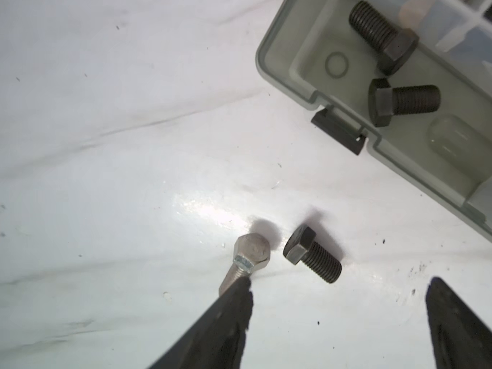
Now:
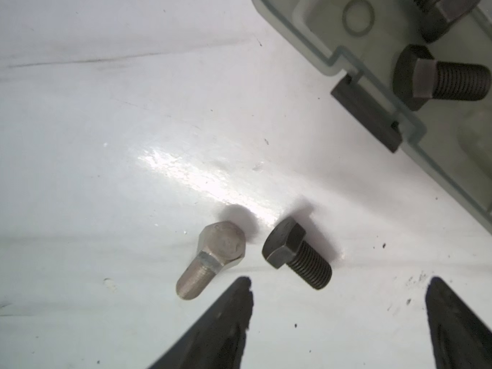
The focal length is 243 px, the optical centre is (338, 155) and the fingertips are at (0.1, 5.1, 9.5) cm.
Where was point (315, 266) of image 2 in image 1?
[326, 262]
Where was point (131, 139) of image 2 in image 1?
[182, 176]
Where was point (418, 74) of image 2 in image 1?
[379, 99]
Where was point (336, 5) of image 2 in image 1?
[320, 58]
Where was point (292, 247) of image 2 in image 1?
[304, 245]
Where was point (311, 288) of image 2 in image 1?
[325, 283]
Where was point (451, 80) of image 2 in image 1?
[408, 99]
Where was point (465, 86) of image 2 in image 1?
[420, 102]
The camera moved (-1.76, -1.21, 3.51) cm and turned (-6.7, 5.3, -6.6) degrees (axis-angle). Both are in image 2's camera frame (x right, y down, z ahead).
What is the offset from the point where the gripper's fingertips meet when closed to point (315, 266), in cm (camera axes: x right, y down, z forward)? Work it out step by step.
Same point in image 1: (326, 262)
Lens distortion: small
Without the rotation = (326, 262) rotated by (6.7, -5.3, 6.6) degrees = (294, 227)
Shift in y = 227 - 266 = -39 px
Pixels from centre = 227 - 155 = 72 px
Depth = (focal length × move down - pixels from centre × move ahead) / shift = (243 × (-1.21) - 72 × 3.51) / (-39) = (-294.03 - 252.72) / (-39) = -546.75 / (-39) = 14.0 cm
Right of the camera ≈ -1.3 cm
Down from the camera ≈ 6.0 cm
Offset = (right, down, depth) - fingertips = (-1.3, 6.0, 14.0) - (0.1, 5.1, 9.5) = (-1.4, 0.9, 4.5) cm
If I closed now, would that point be between the fingertips? no
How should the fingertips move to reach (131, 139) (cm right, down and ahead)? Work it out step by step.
Same point in image 1: (182, 176)
Lens distortion: small, but non-square pixels can throw off triangulation
Estimated depth ≈ 13.7 cm
Right of the camera = (x - centre x) × depth / focal length = (131 - 338) × 13.7 / 243 = -11.7 cm
Down from the camera = (y - centre y) × depth / focal length = (139 - 155) × 13.7 / 243 = -0.9 cm
Offset = (right, down, depth) - fingertips = (-11.7, -0.9, 13.7) - (0.1, 5.1, 9.5) = (-11.8, -6.0, 4.2) cm
If I closed now, would that point be between the fingertips? no
